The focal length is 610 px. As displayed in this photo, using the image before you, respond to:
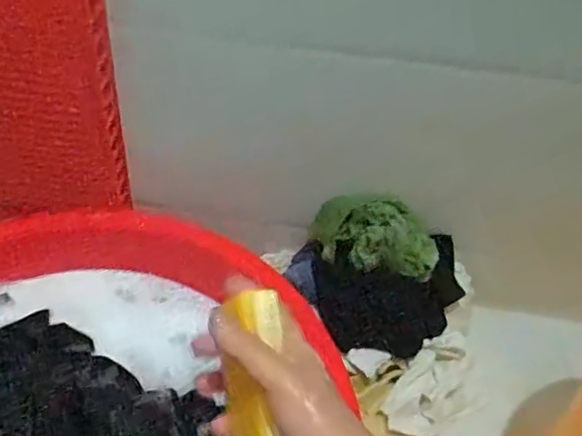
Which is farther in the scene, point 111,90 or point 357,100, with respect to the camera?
point 357,100

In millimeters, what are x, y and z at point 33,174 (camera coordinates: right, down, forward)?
(-332, -56, 772)

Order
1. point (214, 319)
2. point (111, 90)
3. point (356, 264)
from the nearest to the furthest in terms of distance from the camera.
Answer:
point (214, 319) → point (111, 90) → point (356, 264)

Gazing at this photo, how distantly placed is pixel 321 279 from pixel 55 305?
36.8 cm

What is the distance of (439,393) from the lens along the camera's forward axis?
32.15 inches

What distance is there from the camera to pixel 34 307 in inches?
32.35

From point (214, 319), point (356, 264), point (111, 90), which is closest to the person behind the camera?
point (214, 319)

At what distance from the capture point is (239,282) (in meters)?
0.75

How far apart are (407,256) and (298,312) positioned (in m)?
0.17

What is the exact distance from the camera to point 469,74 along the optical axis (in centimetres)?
73.4

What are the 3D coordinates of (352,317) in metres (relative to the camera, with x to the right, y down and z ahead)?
(0.080, 0.131, 0.813)

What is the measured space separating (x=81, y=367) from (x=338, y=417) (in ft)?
1.76

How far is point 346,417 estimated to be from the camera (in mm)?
326

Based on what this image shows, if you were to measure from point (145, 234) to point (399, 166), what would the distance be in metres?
0.37

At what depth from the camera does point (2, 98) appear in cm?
71.3

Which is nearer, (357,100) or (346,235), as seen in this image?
(346,235)

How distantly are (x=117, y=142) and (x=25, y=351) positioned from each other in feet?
0.97

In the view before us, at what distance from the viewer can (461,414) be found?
86.9cm

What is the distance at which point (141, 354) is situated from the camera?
78.5 centimetres

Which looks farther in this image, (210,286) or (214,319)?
(210,286)

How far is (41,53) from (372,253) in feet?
1.53

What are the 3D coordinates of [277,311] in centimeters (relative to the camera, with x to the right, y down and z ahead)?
(-0.8, 5.4, 35.2)

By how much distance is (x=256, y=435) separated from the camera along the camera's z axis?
13.36 inches
